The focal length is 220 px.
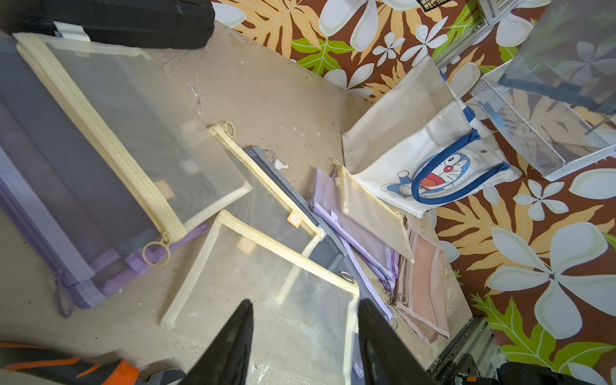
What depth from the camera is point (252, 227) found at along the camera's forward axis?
267mm

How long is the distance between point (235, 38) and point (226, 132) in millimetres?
268

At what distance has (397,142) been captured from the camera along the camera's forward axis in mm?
427

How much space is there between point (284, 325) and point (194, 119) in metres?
0.282

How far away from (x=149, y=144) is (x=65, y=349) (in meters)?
0.175

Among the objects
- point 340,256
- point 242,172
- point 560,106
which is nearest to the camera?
point 242,172

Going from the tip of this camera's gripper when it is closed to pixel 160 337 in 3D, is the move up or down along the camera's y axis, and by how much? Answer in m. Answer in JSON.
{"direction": "down", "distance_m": 0.075}

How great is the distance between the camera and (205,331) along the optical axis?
0.716ft

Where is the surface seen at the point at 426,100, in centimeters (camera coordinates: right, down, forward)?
(22.8, -15.8, 40.8)

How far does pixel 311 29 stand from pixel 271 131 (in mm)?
316

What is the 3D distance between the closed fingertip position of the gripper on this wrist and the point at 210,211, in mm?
183

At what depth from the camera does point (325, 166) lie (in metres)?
0.465

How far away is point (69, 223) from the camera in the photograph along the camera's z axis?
17.9 centimetres

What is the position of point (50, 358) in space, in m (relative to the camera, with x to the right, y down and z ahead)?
(-0.176, 0.109, 0.148)

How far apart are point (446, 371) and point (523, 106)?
649 mm

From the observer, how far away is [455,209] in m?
0.694

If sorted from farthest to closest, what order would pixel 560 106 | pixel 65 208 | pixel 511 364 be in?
1. pixel 560 106
2. pixel 511 364
3. pixel 65 208

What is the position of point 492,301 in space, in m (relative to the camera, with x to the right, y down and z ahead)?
(0.527, 0.296, 0.610)

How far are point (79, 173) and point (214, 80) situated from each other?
0.247 m

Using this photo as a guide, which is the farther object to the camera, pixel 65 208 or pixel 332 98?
pixel 332 98

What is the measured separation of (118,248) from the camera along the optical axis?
0.181 m

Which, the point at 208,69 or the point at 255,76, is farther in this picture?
the point at 255,76

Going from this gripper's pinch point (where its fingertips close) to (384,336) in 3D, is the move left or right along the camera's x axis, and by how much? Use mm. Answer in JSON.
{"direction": "right", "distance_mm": 26}

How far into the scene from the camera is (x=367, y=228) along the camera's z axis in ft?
1.332

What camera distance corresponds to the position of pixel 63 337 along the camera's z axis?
164 mm

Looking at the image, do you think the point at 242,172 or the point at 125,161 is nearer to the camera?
the point at 125,161

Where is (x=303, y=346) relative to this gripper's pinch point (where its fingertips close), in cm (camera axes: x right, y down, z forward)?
(-0.4, 13.4, 17.6)
